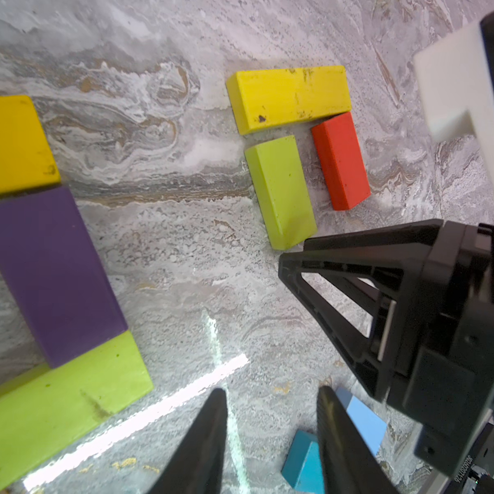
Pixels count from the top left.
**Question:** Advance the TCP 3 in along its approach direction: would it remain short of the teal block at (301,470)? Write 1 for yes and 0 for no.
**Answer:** 0

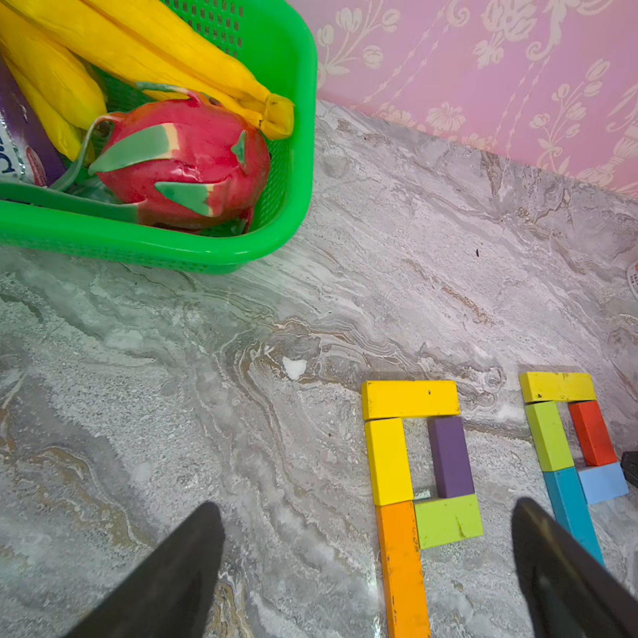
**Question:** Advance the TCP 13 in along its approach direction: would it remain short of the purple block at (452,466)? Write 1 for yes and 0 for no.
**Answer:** 0

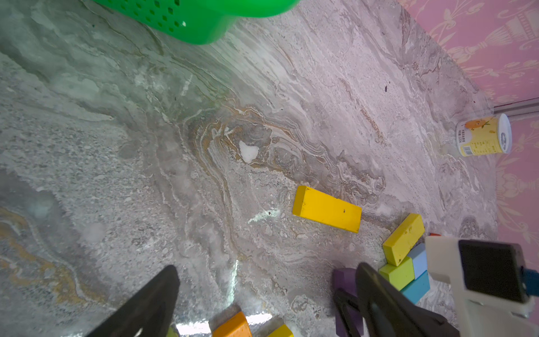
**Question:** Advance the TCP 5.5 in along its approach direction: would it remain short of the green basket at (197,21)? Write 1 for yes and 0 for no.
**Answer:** 0

